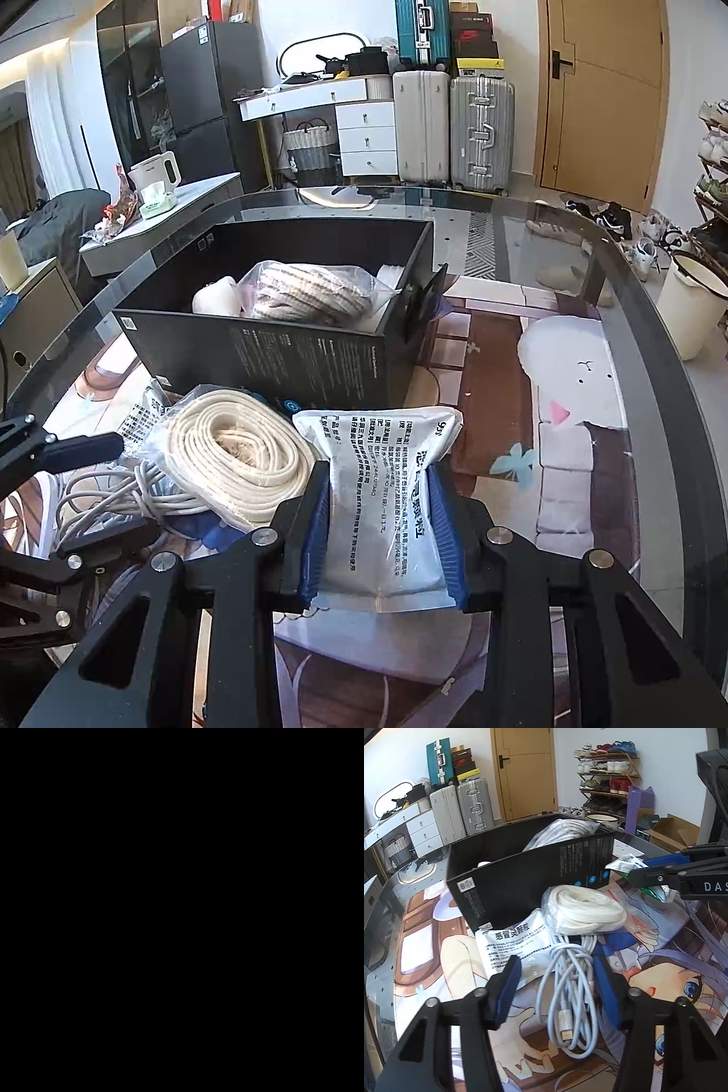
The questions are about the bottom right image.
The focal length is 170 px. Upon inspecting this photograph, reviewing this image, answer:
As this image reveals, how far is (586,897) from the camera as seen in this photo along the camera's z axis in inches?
6.10

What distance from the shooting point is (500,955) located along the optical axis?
14.1cm

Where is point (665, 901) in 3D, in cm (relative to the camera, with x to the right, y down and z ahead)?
(11.3, -0.9, 13.6)

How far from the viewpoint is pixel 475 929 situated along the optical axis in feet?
0.52

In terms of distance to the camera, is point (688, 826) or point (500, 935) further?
point (688, 826)

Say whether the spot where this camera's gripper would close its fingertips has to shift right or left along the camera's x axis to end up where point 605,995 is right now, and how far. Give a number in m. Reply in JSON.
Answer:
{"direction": "right", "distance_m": 0.022}

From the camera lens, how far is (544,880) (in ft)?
0.54

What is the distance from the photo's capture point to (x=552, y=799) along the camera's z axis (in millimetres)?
2344

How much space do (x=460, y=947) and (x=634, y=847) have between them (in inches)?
14.06

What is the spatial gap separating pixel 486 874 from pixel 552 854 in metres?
0.06

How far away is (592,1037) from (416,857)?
224.3 centimetres

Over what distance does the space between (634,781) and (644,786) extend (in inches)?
4.16

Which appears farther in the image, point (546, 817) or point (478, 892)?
point (546, 817)

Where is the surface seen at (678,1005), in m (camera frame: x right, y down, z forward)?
(0.060, 0.044, 0.052)

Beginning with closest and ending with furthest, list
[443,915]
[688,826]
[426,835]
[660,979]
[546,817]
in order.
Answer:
[660,979] < [443,915] < [546,817] < [688,826] < [426,835]

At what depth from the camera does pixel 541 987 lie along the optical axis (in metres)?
0.11

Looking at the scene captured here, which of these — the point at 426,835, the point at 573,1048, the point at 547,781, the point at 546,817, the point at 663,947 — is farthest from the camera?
the point at 547,781

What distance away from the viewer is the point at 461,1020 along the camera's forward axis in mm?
54

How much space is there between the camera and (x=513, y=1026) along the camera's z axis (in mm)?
105

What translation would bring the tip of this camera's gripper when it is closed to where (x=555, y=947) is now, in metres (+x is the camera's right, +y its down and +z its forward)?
(-0.002, -0.011, -0.006)

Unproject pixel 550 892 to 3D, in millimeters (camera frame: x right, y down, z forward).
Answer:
(4, -17, 159)

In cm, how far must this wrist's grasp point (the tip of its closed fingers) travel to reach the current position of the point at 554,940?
2.1

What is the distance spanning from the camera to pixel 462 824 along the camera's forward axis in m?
1.59

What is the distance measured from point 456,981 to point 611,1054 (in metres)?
0.14

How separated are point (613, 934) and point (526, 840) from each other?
0.602ft

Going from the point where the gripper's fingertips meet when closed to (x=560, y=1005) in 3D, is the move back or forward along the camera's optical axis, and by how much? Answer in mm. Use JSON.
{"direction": "back", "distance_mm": 31}

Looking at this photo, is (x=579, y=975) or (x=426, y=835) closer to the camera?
(x=579, y=975)
